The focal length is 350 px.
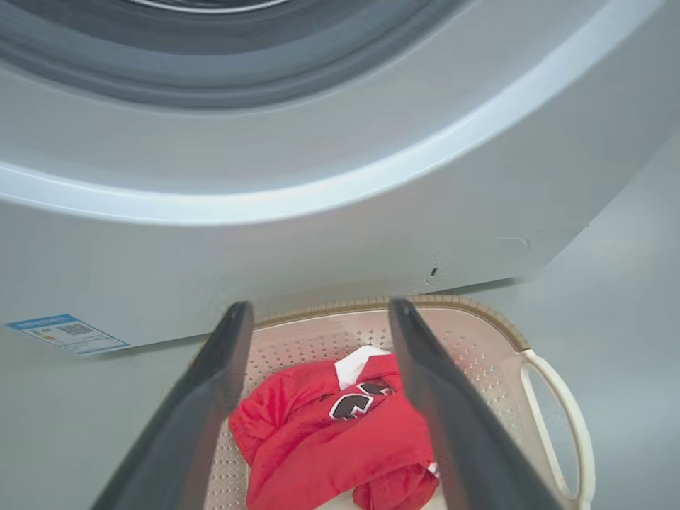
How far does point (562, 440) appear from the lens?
1.277 feet

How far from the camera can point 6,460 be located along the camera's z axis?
0.927 feet

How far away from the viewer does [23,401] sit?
1.017 feet

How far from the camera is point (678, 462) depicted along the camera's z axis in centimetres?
40.7

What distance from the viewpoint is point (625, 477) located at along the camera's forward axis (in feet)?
1.272
